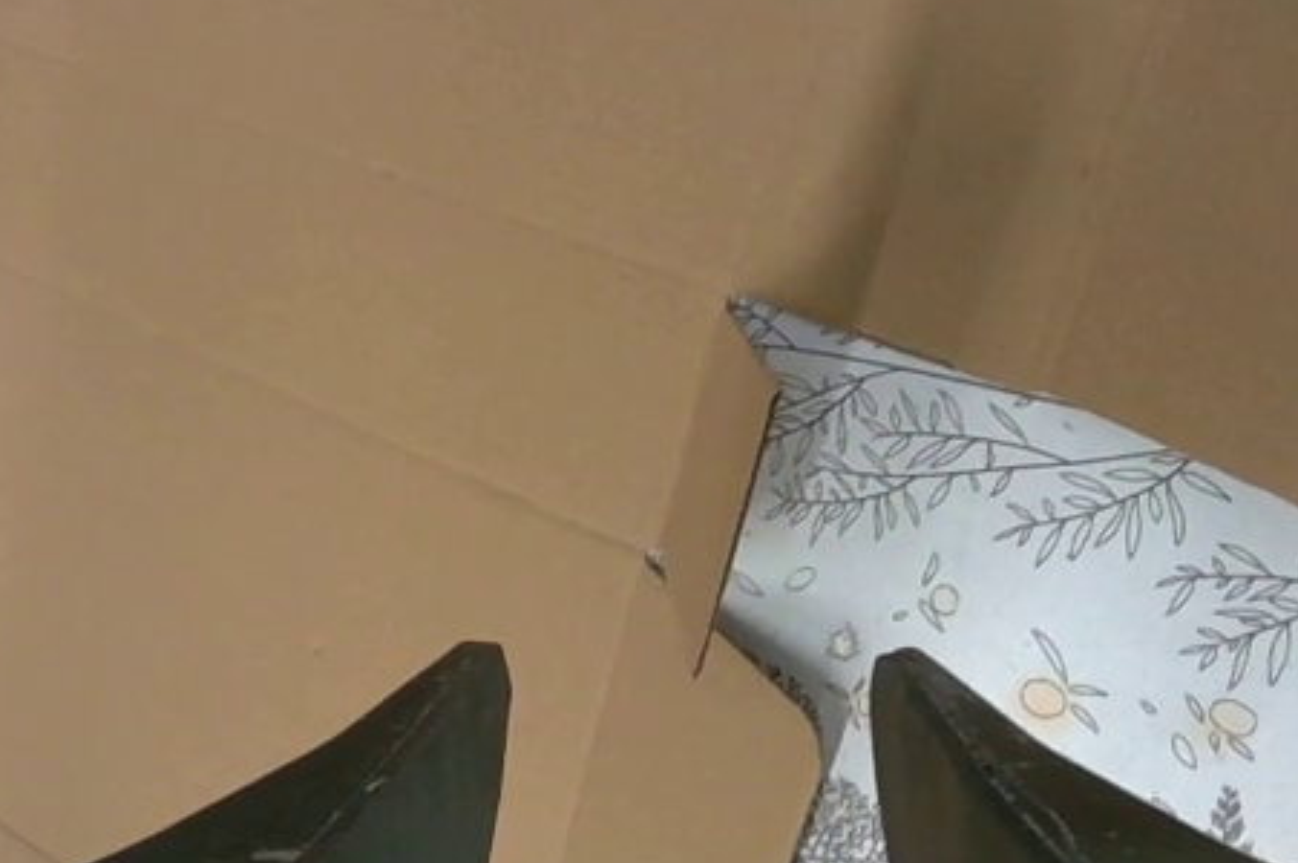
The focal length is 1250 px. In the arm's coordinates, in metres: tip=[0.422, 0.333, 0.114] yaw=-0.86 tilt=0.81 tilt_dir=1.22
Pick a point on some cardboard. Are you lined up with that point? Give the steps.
Cardboard: pixel (355, 119)
Where the gripper would land if it went straight down: (940, 521)
Offset right in the picture ≈ -0.138 m
Offset up in the picture ≈ 0.083 m
Picture right, in the arm's axes = (cos(yaw), sin(yaw)) = (cos(-0.86), sin(-0.86)) = (0.652, -0.758)
Picture up, in the arm's axes = (-sin(yaw), cos(yaw)) = (0.758, 0.652)
Move = offset right × picture right + offset up × picture up = -0.138 × (0.652, -0.758) + 0.083 × (0.758, 0.652) = (-0.027, 0.159) m
New position = tip + move = (0.422, 0.333) + (-0.027, 0.159) = (0.395, 0.492) m
Distance to move = √((-0.027)² + 0.159²) = 0.161 m
Lined up (within 0.02 m)? 0.161 ≥ 0.02, so no
